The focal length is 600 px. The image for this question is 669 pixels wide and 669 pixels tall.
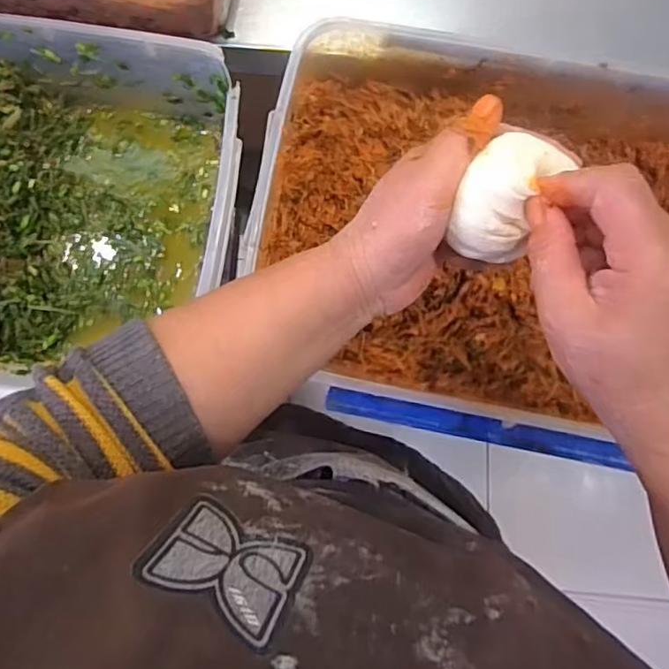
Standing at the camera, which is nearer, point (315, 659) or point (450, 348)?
point (315, 659)

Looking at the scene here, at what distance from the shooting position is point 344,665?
8.05 inches

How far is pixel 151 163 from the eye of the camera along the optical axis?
572 mm

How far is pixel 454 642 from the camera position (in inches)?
8.83

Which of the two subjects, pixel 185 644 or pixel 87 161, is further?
pixel 87 161

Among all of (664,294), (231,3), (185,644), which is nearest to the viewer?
(185,644)

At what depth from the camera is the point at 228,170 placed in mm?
436

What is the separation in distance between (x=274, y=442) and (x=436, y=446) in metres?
0.857

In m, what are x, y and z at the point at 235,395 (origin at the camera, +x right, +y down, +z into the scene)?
(-0.052, 0.027, 0.309)

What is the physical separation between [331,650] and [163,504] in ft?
0.238

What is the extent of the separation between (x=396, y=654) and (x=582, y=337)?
0.477 feet

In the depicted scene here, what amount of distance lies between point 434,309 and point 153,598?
369 millimetres

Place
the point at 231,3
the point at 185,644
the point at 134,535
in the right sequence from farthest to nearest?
the point at 231,3
the point at 134,535
the point at 185,644

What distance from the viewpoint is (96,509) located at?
21.6cm

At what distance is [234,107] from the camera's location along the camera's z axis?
0.433 metres

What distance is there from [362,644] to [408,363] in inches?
12.88

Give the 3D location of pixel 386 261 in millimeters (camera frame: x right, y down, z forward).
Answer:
(25, -40, 305)

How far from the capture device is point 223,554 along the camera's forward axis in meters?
0.220

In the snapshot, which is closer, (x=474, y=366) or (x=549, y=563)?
(x=474, y=366)

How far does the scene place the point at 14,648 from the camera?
0.168 meters

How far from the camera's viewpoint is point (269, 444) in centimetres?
59.3

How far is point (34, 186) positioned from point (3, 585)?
460 mm

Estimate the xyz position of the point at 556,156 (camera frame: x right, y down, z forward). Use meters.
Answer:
(0.108, -0.090, 0.298)
